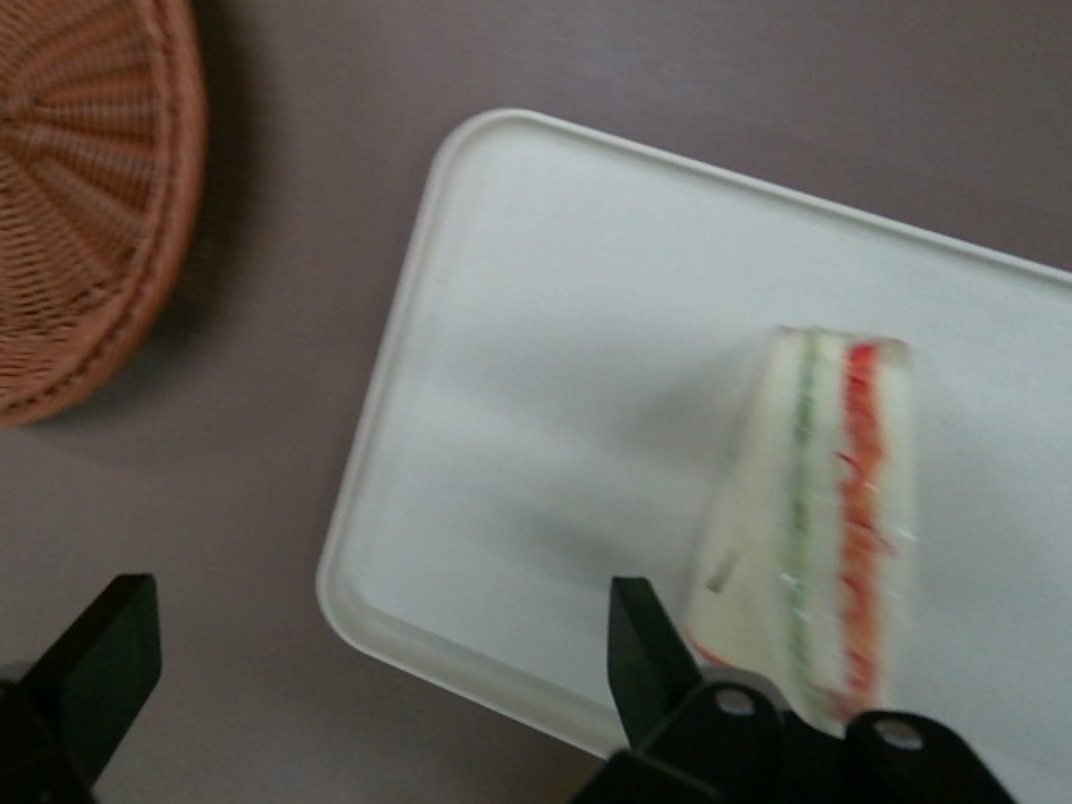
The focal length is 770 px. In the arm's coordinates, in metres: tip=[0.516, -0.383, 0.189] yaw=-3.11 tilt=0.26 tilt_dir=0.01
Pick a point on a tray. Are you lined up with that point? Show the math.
Tray: at (596, 290)
Spot straight below the gripper: (525, 393)
Offset right in the image ≈ 0.030 m
Offset up in the image ≈ 0.046 m
Image right, in the arm's axes = (cos(yaw), sin(yaw)) = (cos(-3.11), sin(-3.11)) = (-1.000, -0.032)
Image up, in the arm's axes = (-sin(yaw), cos(yaw)) = (0.032, -1.000)
Move = offset right × image right + offset up × image up = 0.030 × (-1.000, -0.032) + 0.046 × (0.032, -1.000) = (-0.029, -0.047) m
Goal = tip + move = (0.516, -0.383) + (-0.029, -0.047) = (0.487, -0.430) m
Distance to move = √((-0.029)² + (-0.047)²) = 0.055 m
Lined up (within 0.02 m)? 0.055 ≥ 0.02, so no
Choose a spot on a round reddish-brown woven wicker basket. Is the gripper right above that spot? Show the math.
Round reddish-brown woven wicker basket: at (10, 93)
Spot straight below the gripper: (525, 393)
Offset right in the image ≈ -0.248 m
Offset up in the image ≈ 0.139 m
Image right, in the arm's axes = (cos(yaw), sin(yaw)) = (cos(-3.11), sin(-3.11)) = (-1.000, -0.032)
Image up, in the arm's axes = (-sin(yaw), cos(yaw)) = (0.032, -1.000)
Move = offset right × image right + offset up × image up = -0.248 × (-1.000, -0.032) + 0.139 × (0.032, -1.000) = (0.252, -0.131) m
Goal = tip + move = (0.516, -0.383) + (0.252, -0.131) = (0.768, -0.514) m
Distance to move = √(0.252² + (-0.131)²) = 0.284 m
Lined up (within 0.02 m)? 0.284 ≥ 0.02, so no
